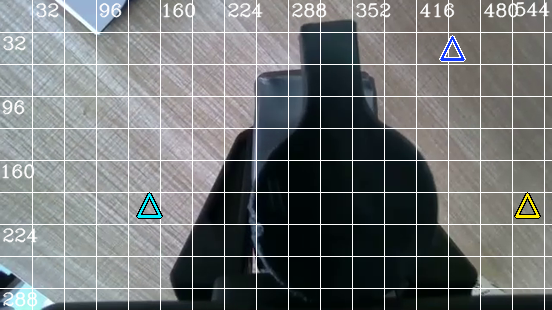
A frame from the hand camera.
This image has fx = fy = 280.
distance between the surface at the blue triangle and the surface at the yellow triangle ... 5.3 inches
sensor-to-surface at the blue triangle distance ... 7.9 inches
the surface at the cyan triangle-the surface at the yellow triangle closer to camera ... the surface at the cyan triangle
